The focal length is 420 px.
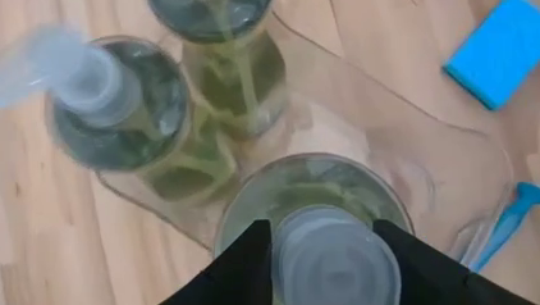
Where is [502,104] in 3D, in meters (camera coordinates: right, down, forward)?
(0.219, -0.045, 0.382)

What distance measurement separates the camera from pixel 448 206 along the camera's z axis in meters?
0.368

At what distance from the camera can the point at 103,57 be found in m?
0.157

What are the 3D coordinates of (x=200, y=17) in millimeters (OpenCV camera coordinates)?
(-31, -60, 188)

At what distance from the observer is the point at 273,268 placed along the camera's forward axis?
0.091 m

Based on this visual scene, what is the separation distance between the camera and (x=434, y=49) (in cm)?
39.7

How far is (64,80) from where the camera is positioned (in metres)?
0.139

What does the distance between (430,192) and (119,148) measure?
288 mm

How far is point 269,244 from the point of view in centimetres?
8.9

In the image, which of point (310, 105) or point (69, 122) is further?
point (310, 105)

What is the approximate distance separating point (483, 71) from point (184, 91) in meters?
0.303

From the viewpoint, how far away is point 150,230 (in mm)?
371

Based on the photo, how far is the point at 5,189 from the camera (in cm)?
38.1

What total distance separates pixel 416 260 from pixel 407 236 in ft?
0.044

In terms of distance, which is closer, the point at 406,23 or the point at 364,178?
the point at 364,178

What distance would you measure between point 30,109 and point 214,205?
0.643 feet

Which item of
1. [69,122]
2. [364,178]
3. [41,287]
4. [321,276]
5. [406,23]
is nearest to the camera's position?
[321,276]

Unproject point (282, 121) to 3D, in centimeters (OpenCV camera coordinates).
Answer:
(1.2, -2.9, 38.7)

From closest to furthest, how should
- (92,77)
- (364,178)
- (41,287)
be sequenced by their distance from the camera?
(364,178), (92,77), (41,287)

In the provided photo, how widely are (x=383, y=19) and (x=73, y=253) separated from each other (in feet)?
1.180

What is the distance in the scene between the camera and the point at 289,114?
0.388m

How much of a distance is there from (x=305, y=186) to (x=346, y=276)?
0.043m

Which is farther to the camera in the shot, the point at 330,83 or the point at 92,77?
the point at 330,83
